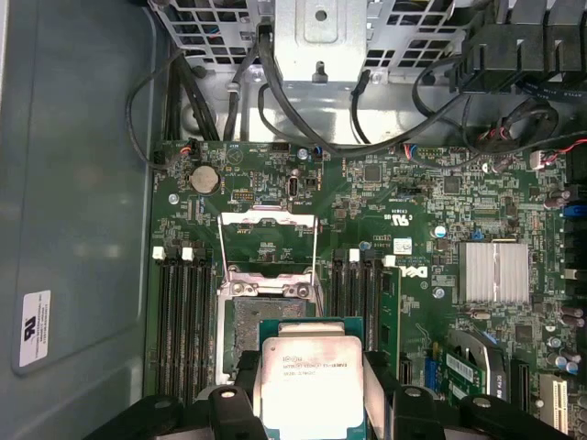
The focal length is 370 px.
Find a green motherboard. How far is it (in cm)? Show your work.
Location: (398, 219)
Opposite edges: (149, 271), (560, 271)
Size in the image = 560 - 149 = 411 px
True size: about 29.7 cm
Distance from the camera = focal length * true size / size in the image = 370 * 29.7 / 411 = 26.7 cm
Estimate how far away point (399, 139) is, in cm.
25.9
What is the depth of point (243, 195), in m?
0.268
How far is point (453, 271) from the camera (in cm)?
26.1
